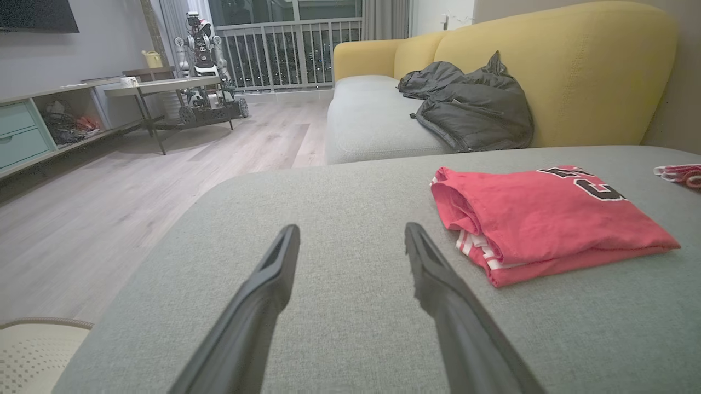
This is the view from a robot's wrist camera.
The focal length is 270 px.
Q1. Distance from camera to the spot at pixel (528, 266): does it exceed 500 mm? Return a boolean.
A1. False

Q2. Distance from camera to the spot at pixel (112, 219): does it exceed 3000 mm? Return a boolean.
A2. False

Q3. Distance from camera to the spot at pixel (480, 212): does it exceed 160 mm? Return a boolean.
A3. True

Q4. Distance from camera to the spot at pixel (264, 202): does it exceed 600 mm? Return a boolean.
A4. False

